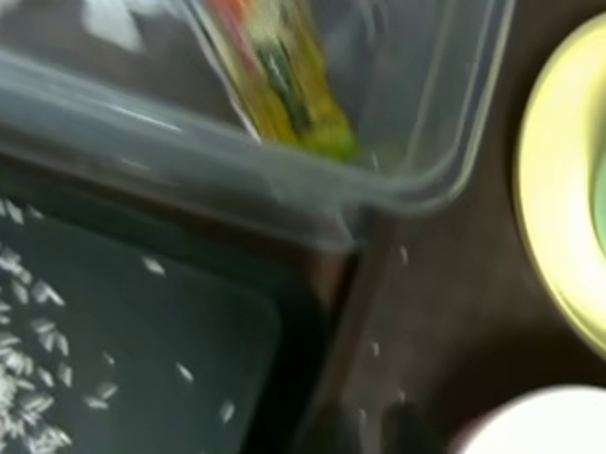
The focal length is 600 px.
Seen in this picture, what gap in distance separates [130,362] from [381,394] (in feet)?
0.336

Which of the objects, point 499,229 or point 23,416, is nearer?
point 23,416

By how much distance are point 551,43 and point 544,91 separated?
35mm

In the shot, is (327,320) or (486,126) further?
(486,126)

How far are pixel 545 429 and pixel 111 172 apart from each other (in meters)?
0.197

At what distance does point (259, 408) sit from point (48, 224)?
108 mm

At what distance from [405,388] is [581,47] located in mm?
185

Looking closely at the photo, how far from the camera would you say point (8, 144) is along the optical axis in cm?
22.7

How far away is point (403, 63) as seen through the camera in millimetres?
271

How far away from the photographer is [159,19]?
23.1 centimetres

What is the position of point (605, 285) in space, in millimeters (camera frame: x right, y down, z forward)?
(144, 28, 273)

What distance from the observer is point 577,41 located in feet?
0.928

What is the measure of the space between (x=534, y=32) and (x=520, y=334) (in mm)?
152

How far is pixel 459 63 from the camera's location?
0.182 m

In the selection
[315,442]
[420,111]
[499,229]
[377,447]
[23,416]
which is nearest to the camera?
[315,442]

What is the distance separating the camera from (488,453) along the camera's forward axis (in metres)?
0.228

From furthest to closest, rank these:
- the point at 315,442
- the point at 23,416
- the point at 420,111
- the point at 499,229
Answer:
1. the point at 499,229
2. the point at 23,416
3. the point at 420,111
4. the point at 315,442

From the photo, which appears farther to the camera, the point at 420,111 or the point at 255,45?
the point at 255,45

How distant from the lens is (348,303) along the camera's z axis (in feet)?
0.830

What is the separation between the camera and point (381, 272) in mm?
261

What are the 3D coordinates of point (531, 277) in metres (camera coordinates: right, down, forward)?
(0.108, 0.024, 0.276)

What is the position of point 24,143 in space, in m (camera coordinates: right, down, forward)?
(-0.100, -0.031, 0.228)

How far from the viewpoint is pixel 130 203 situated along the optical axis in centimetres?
23.8
